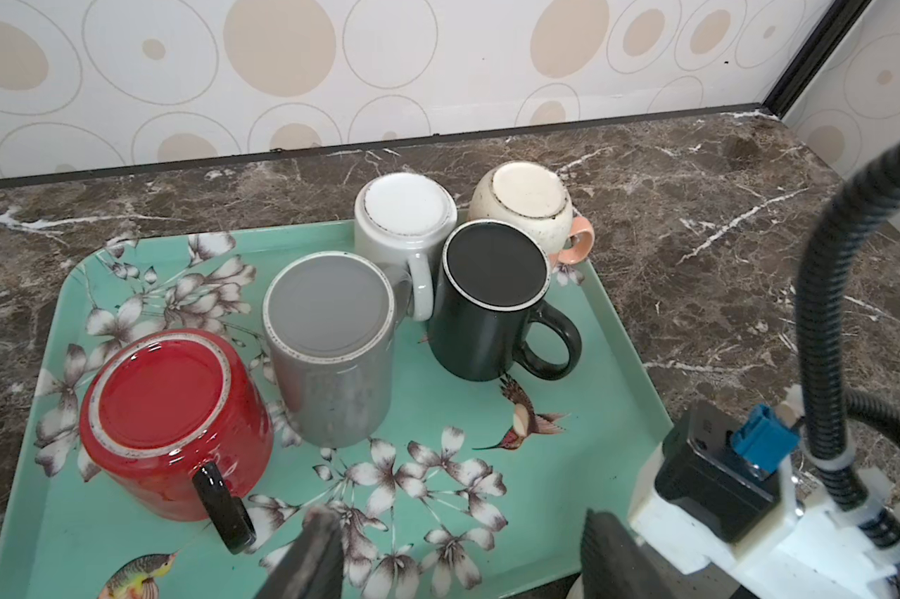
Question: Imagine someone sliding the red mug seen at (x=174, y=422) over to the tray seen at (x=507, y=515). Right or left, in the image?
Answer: right

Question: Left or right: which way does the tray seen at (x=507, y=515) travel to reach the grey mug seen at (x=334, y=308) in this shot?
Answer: left

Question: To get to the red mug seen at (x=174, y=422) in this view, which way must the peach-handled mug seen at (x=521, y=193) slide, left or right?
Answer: left

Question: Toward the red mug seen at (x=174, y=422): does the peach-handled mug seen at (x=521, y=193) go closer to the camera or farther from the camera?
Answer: closer

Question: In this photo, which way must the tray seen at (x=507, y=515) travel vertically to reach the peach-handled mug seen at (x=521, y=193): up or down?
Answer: up

